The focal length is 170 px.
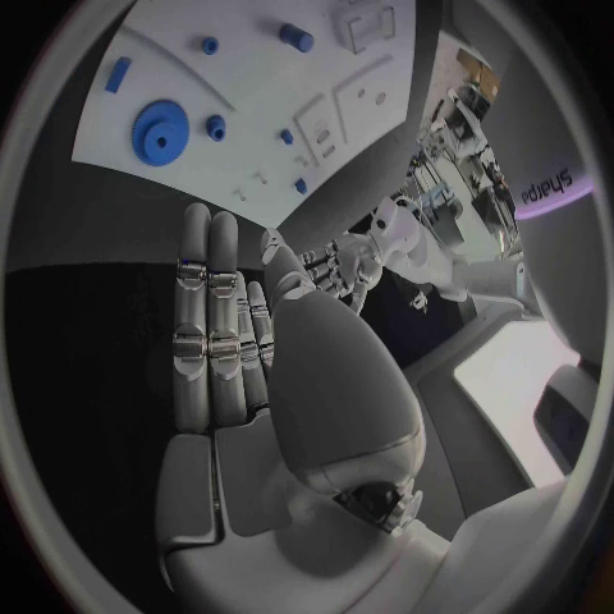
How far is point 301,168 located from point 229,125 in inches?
6.13

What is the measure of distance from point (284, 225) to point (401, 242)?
11.05 inches

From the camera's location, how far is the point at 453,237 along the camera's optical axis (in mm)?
1151

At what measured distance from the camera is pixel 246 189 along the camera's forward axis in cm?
25.0

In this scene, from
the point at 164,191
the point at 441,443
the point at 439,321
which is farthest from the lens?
the point at 439,321

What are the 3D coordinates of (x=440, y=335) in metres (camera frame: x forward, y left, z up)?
(2.333, -2.318, -0.395)

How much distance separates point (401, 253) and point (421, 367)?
2.566m

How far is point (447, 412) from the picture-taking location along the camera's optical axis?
4.397 ft

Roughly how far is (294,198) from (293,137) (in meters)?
0.134

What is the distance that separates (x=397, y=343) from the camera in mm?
2608

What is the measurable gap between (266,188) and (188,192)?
0.136m

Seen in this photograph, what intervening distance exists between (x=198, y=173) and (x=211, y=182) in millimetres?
25

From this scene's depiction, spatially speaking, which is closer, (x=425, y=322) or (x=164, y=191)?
(x=164, y=191)

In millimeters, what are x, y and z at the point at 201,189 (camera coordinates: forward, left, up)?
(197, 143, 132)

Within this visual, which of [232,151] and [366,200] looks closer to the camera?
[232,151]

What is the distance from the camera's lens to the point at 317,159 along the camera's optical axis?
264mm

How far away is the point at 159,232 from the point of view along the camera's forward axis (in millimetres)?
201

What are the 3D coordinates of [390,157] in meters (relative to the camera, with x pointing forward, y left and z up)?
(0.378, -0.247, 0.335)

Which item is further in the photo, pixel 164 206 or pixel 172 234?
pixel 172 234

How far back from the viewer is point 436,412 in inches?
55.72

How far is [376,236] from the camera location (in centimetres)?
33.9

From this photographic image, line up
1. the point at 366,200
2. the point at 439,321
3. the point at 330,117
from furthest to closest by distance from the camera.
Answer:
the point at 439,321 > the point at 366,200 > the point at 330,117

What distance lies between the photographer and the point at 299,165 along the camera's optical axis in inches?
10.58
